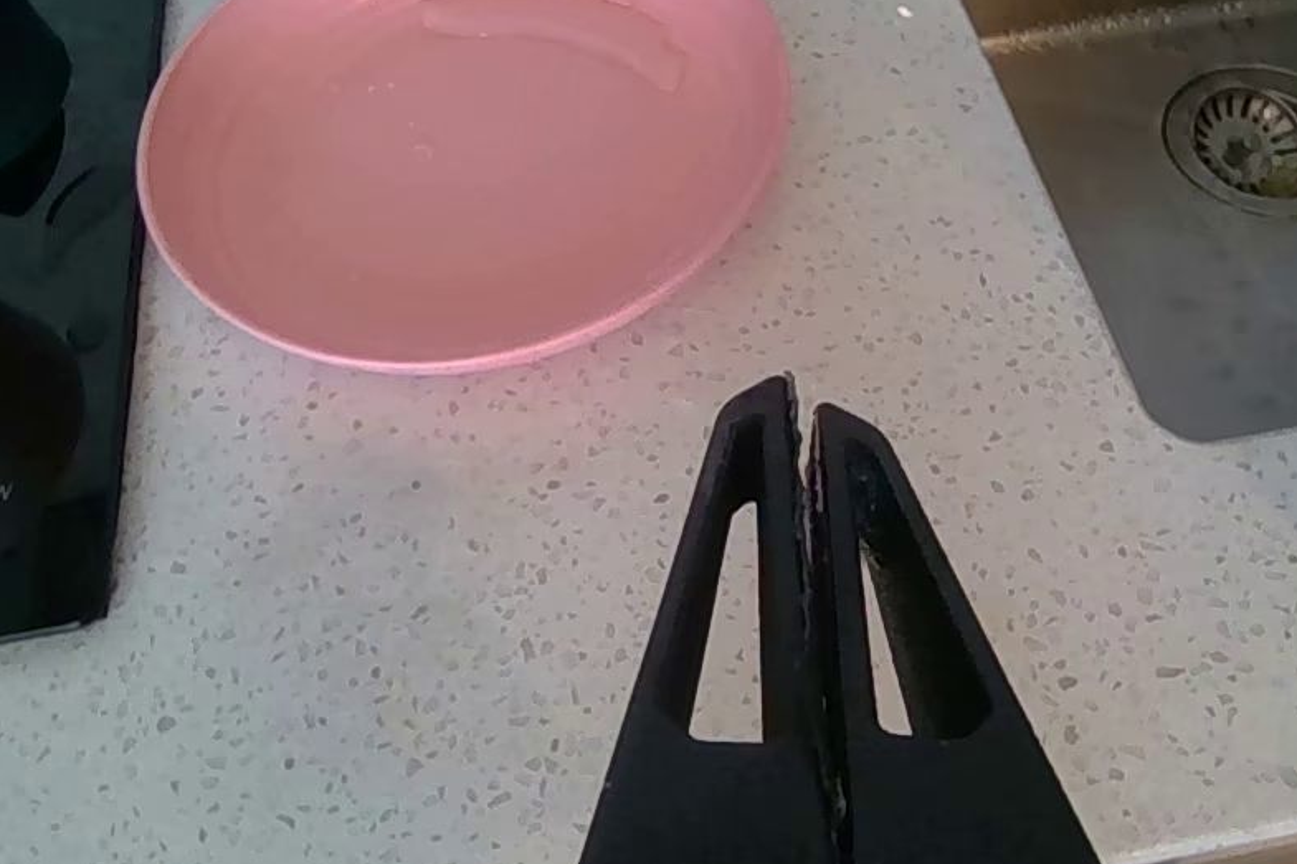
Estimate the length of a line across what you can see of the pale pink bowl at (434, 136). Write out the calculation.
True size ~ 19.8 cm
Edge pixels: (140, 182), (786, 83)
Size in the image = sqrt((786 - 140)**2 + (182 - 83)**2) = 654 px
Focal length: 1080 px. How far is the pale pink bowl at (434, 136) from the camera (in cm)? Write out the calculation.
Depth = focal length * true size / size in the image = 1080 * 19.8 / 654 = 32.7 cm
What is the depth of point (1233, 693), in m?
0.252
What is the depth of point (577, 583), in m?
0.273
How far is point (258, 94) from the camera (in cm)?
35.9
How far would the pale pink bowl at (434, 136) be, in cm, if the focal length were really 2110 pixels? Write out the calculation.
Depth = focal length * true size / size in the image = 2110 * 19.8 / 654 = 63.9 cm
